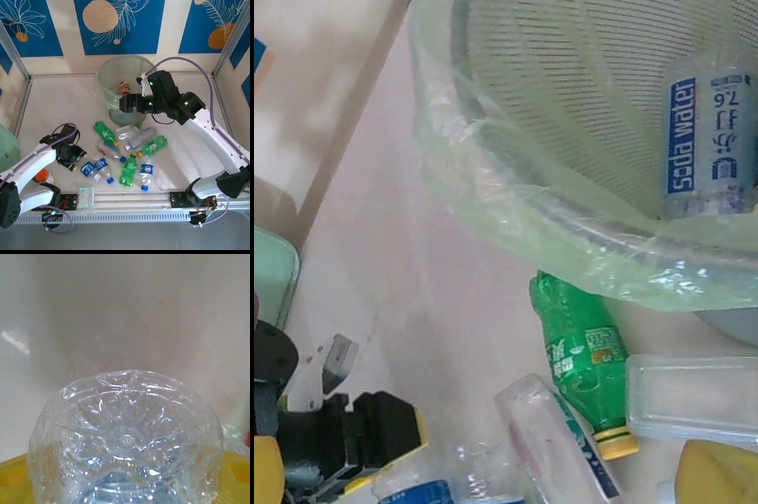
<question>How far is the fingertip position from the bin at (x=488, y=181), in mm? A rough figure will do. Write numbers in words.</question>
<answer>Ninety-three millimetres.</answer>
